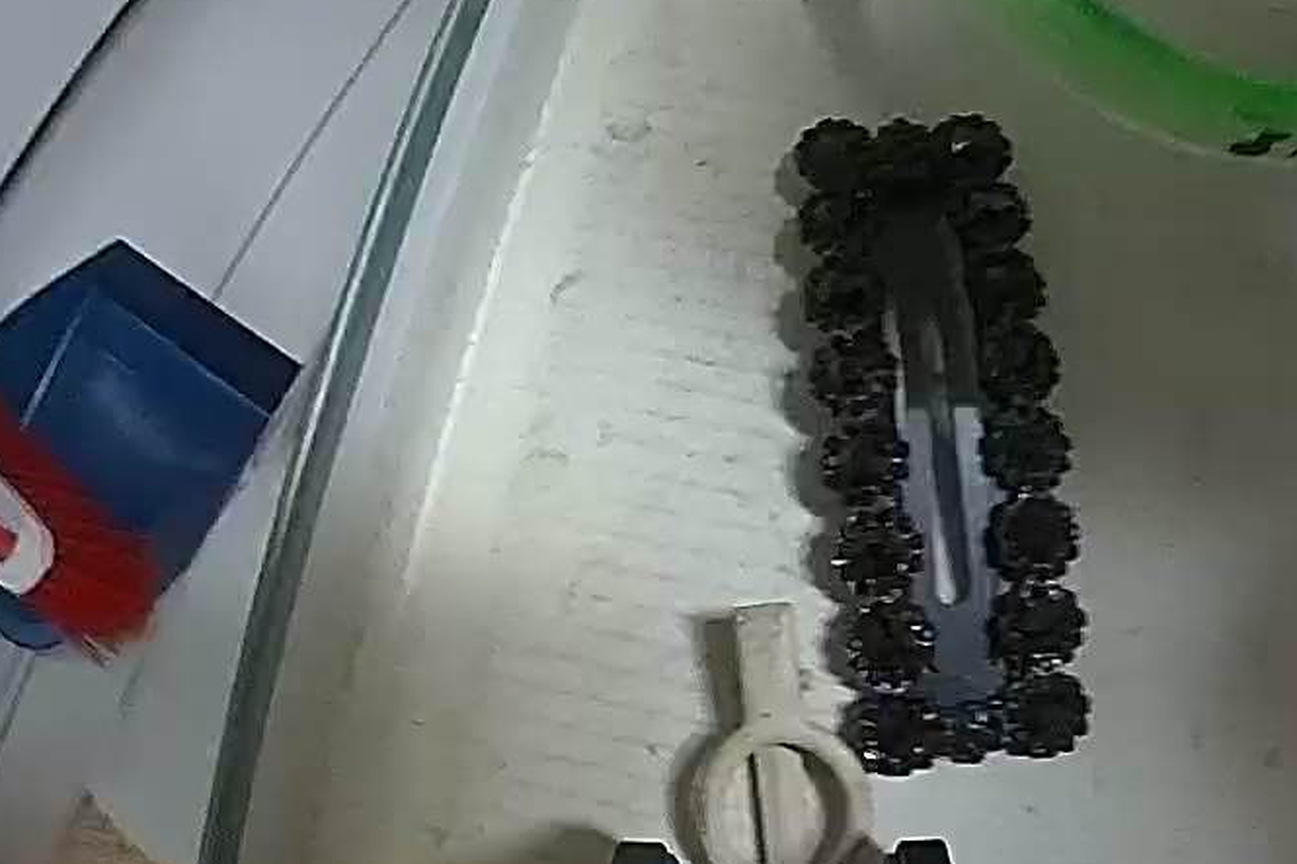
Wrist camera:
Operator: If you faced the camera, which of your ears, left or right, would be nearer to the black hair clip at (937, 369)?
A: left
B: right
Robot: A
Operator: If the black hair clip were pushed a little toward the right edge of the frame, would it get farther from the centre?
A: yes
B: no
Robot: A
